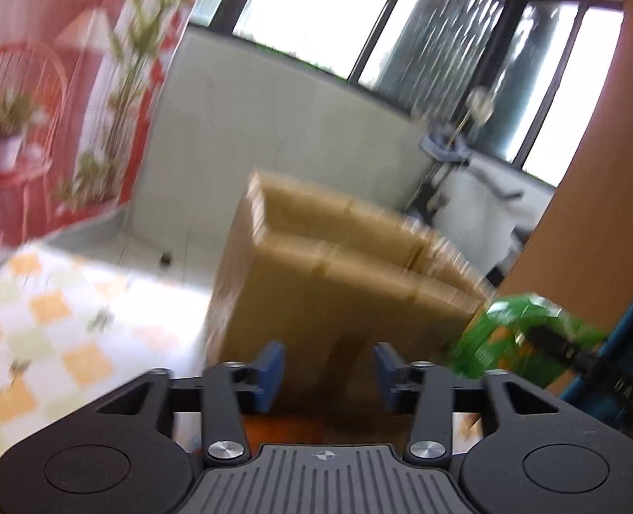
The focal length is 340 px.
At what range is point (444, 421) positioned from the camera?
67 millimetres

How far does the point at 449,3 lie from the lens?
137.2 centimetres

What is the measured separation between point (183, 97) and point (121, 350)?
120.9 cm

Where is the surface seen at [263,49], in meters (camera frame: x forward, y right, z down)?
(1.301, -0.237, -0.909)

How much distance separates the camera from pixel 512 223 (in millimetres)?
1155

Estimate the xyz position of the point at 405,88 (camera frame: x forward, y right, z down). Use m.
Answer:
(1.575, 0.447, -0.869)

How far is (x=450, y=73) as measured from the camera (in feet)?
5.116

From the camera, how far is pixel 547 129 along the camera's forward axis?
120.0 centimetres

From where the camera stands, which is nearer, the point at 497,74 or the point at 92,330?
the point at 92,330

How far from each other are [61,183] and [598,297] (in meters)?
1.331

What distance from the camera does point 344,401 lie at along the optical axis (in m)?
0.319

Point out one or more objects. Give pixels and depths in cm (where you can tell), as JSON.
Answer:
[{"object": "cardboard box", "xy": [333, 257]}, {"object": "checkered tablecloth", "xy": [49, 325], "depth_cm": 28.7}]

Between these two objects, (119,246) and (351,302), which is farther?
(119,246)

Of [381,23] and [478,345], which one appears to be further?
[381,23]

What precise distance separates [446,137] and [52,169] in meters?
1.379

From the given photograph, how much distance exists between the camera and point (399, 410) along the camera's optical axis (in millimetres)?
97

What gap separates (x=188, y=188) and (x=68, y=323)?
1190mm

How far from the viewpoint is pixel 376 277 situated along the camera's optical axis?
24.7 cm
